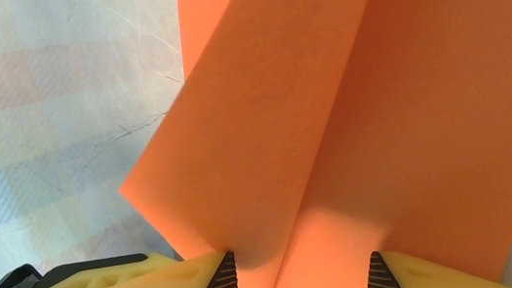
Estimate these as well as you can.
1. Exercise: find the lateral displacement from the fingertips to the paper at [415, 163].
Something like 0.024 meters right.
2. Work out how far the paper at [415, 163] is from the camera's viewpoint.
Its depth is about 0.081 meters.
